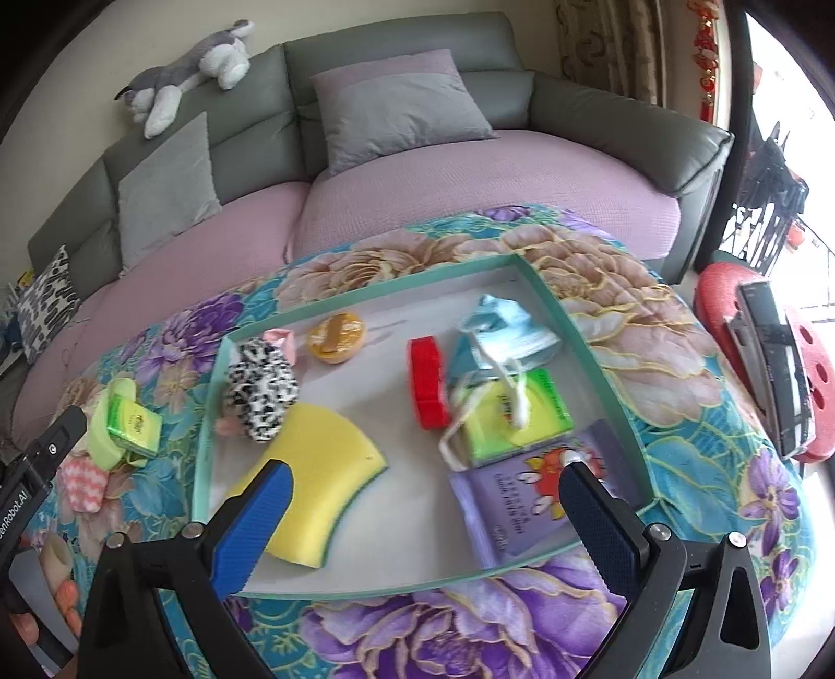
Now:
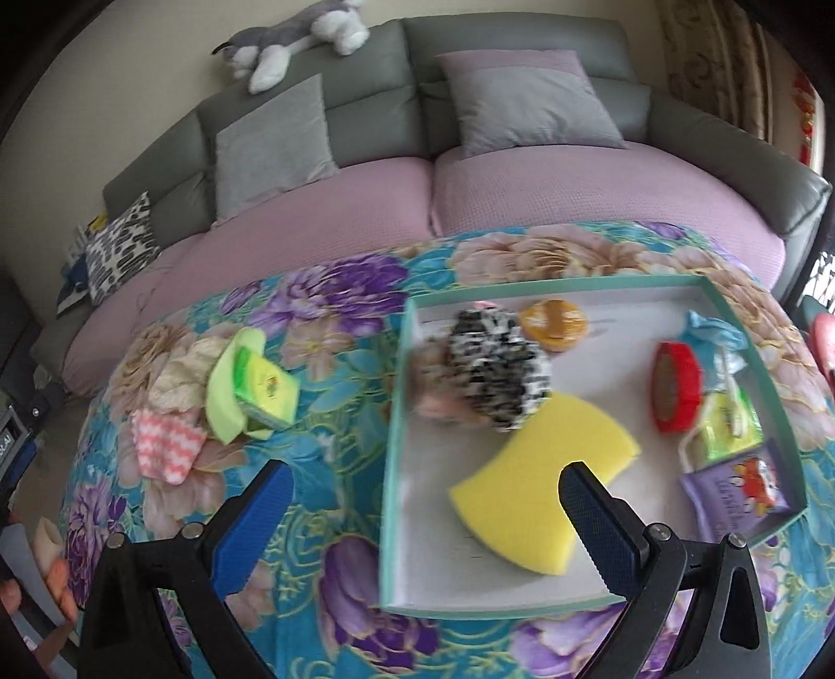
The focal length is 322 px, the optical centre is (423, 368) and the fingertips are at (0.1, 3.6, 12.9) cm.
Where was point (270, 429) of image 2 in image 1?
[145, 458]
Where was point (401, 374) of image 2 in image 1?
[209, 403]
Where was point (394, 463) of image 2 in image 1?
[200, 476]
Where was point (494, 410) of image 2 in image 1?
[245, 425]
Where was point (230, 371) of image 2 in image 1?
[105, 415]
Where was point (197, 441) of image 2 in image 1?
[103, 475]
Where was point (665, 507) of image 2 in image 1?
[435, 506]
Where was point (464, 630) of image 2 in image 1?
[266, 611]
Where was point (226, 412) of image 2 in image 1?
[107, 448]
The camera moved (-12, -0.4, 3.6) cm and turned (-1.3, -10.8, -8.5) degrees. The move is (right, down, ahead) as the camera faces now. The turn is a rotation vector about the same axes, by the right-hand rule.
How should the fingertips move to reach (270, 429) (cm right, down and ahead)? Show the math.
Same point in image 1: (145, 458)
Lens distortion: too large to triangulate
Depth ≈ 24.2 cm
Right of the camera ≈ -12.7 cm
Down from the camera ≈ 5.0 cm
From the fingertips = (right, down, depth) - fingertips = (-12.7, 5.0, 24.2) - (0.1, 3.6, 12.9) = (-12.8, 1.4, 11.3) cm
Would the fingertips close on that exact spot? no
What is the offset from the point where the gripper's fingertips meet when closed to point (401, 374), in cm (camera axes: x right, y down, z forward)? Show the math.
Same point in image 1: (209, 403)
Lens distortion: too large to triangulate
Depth ≈ 22.2 cm
Right of the camera = (x - centre x) · depth / focal length = (401 - 423) · 22.2 / 322 = -1.5 cm
Down from the camera = (y - centre y) · depth / focal length = (374 - 368) · 22.2 / 322 = 0.4 cm
From the fingertips = (right, down, depth) - fingertips = (-1.5, 0.4, 22.2) - (0.1, 3.6, 12.9) = (-1.6, -3.2, 9.3) cm
Would the fingertips close on that exact spot? no
